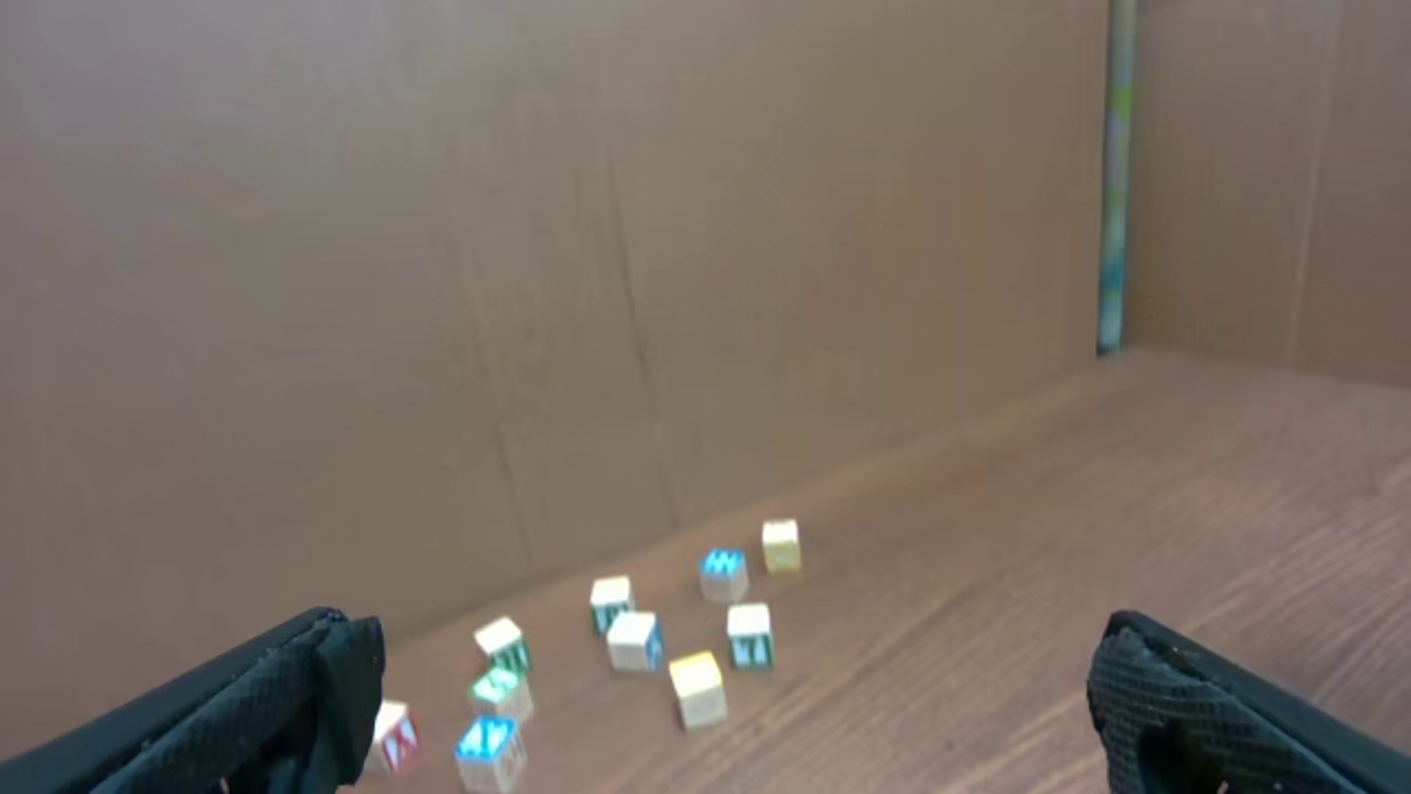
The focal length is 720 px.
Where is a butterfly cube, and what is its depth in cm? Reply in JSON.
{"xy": [492, 746], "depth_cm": 44.2}
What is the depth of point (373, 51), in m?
0.509
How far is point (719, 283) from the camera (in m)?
0.687
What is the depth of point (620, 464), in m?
0.681
